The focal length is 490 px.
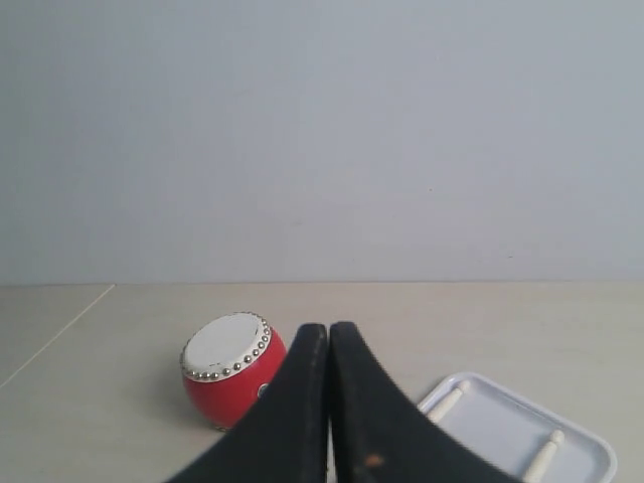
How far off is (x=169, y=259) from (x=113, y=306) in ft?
0.522

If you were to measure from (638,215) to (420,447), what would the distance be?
0.669 m

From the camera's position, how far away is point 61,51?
2.654 feet

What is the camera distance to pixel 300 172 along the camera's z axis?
0.767m

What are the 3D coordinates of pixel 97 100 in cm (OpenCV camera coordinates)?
(-37.5, -20.6, 83.9)

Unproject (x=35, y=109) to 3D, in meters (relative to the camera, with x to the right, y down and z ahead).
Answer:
(-0.515, -0.205, 0.905)

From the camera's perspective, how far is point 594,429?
1.652ft

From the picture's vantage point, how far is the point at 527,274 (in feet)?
2.365

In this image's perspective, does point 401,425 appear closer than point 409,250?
Yes

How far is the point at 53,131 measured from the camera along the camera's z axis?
919 millimetres

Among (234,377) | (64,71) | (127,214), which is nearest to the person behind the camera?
(234,377)

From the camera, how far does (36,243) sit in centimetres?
114.6

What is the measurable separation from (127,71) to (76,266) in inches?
21.41

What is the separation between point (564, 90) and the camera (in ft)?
1.871

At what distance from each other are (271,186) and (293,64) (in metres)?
0.208

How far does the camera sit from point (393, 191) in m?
0.724

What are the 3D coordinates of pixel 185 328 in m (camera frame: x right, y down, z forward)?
(-0.239, 0.187, 0.880)

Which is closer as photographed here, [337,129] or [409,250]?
[337,129]

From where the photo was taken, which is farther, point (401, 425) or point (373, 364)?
point (373, 364)

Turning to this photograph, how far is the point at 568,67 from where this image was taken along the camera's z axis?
557 millimetres

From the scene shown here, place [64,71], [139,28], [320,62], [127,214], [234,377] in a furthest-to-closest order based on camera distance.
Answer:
[127,214]
[64,71]
[139,28]
[320,62]
[234,377]

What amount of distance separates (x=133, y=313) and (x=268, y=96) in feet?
1.744

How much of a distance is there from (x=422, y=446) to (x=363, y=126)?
64.0 centimetres
